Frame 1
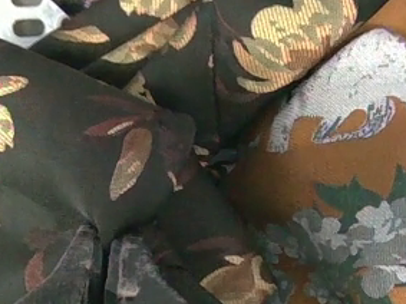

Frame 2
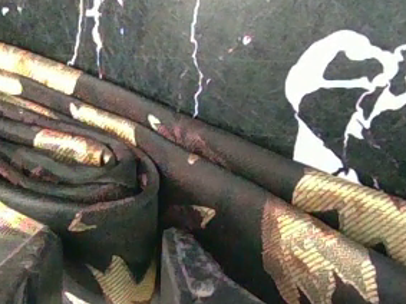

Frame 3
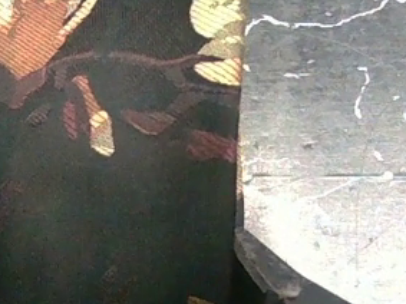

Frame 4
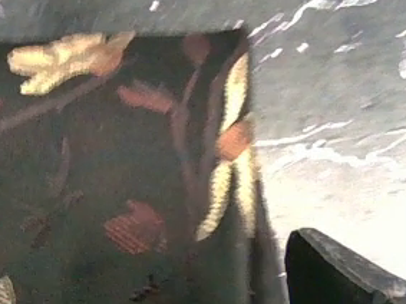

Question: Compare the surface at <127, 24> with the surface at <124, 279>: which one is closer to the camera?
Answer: The surface at <124, 279>

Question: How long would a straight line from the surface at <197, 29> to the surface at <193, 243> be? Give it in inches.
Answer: 3.3 inches

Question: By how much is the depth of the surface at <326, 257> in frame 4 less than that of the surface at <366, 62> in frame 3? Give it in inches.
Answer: 1.6 inches

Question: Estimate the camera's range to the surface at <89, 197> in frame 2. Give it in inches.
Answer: 5.2 inches

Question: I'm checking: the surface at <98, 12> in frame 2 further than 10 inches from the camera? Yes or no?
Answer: No

